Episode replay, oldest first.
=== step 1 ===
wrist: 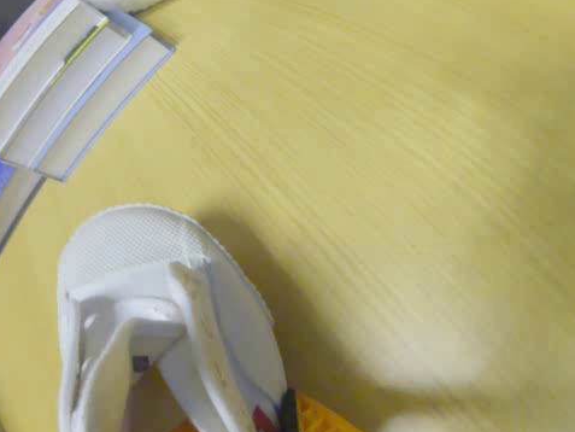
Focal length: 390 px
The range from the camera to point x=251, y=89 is 251 millimeters.
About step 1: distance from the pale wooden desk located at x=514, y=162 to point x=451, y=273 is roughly 68 millimeters
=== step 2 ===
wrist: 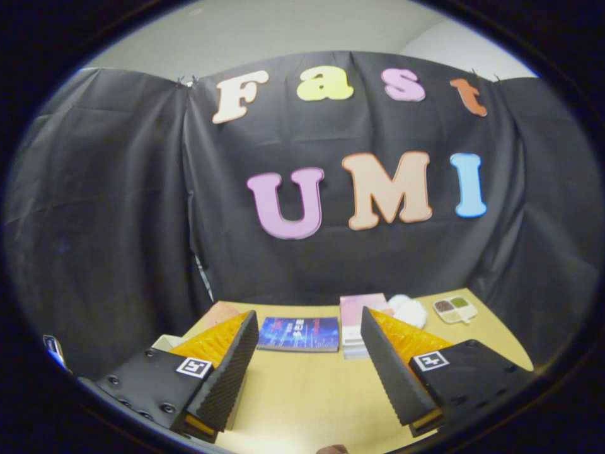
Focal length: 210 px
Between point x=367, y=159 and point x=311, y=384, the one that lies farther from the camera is point x=367, y=159.
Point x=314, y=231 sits 860 millimeters from the camera.
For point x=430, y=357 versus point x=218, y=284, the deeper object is point x=218, y=284.
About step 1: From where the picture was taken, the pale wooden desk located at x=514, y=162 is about 163 millimeters away.
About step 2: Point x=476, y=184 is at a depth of 669 millimeters.
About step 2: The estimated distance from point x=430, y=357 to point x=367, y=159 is 824 millimeters.
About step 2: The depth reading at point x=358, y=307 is 601 millimeters.
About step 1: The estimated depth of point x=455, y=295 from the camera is 158 millimeters.
